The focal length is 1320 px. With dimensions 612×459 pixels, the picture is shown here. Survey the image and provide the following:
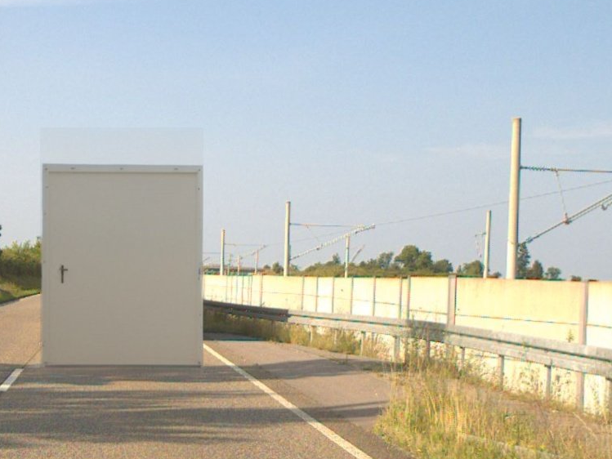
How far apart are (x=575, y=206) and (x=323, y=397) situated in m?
25.3

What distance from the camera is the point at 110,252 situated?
30076 mm

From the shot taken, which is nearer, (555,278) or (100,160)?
(100,160)

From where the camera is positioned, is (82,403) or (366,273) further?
(366,273)

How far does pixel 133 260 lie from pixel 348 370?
14.0 metres

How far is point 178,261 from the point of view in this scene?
98.0ft

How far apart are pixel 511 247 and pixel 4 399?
26.4m

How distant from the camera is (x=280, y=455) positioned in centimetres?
1095

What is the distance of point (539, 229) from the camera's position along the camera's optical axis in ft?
131

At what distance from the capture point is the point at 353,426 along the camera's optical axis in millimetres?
13119

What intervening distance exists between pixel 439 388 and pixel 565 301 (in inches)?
855

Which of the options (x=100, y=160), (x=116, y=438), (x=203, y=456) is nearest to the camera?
(x=203, y=456)

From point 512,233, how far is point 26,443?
1163 inches

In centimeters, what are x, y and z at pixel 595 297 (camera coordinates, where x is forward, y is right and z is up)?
(3255, 681, -156)

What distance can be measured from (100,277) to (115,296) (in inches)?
145

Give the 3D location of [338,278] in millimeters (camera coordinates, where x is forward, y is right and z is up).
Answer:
(65890, 1586, -2294)

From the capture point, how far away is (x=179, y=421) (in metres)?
13.3

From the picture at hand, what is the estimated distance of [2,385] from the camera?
55.2 feet

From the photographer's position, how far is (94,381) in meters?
17.9

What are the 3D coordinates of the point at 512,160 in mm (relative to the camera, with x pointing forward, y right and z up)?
(39690, 5954, 1908)

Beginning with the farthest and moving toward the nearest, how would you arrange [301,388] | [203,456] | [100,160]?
1. [100,160]
2. [301,388]
3. [203,456]

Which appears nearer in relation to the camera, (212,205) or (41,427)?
(41,427)

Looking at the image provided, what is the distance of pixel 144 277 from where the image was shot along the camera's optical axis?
98.4 ft
